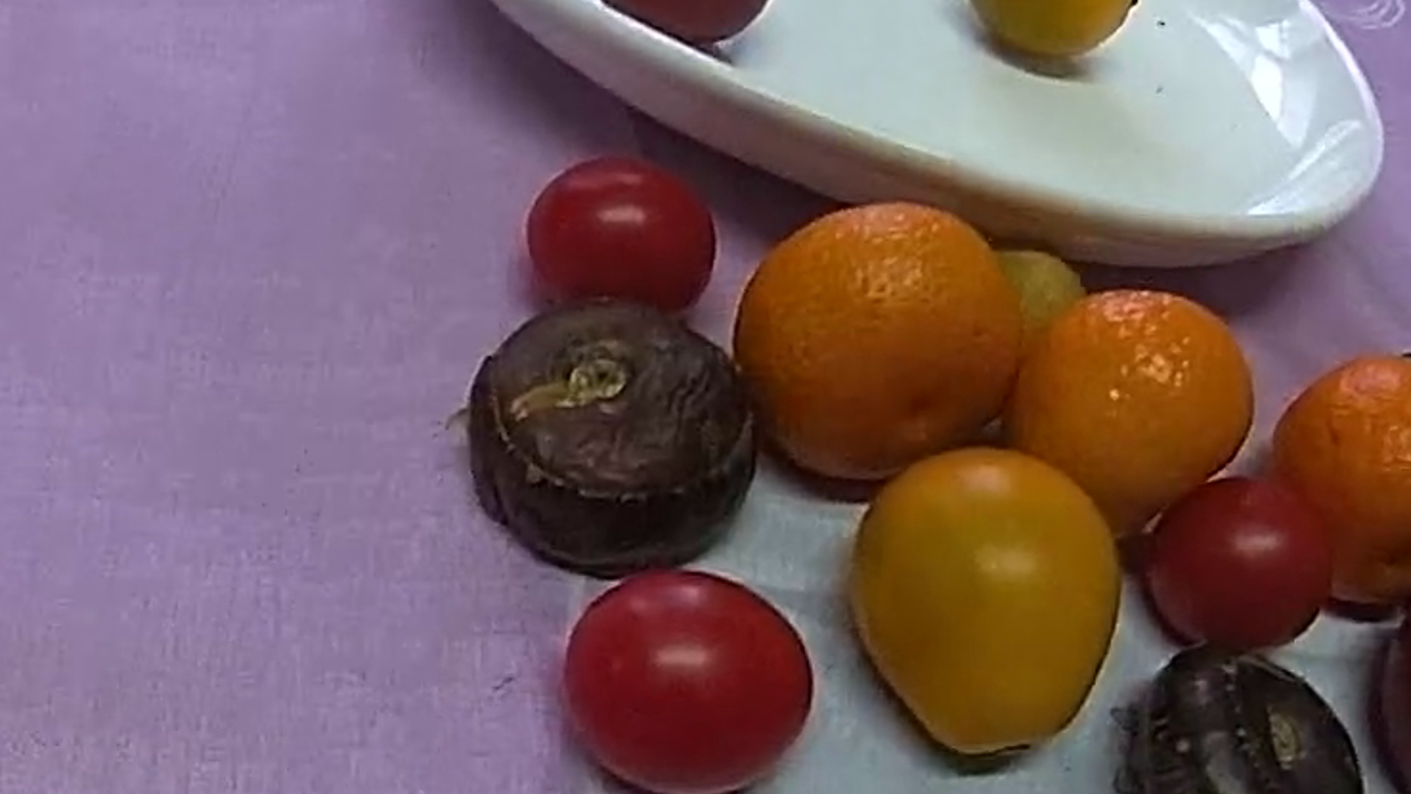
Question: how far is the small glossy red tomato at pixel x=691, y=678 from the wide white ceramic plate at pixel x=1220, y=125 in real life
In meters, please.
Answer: ~0.238 meters

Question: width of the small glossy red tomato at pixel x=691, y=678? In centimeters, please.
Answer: ~3.0 centimeters

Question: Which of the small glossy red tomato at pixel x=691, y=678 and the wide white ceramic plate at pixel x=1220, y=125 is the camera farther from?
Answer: The wide white ceramic plate

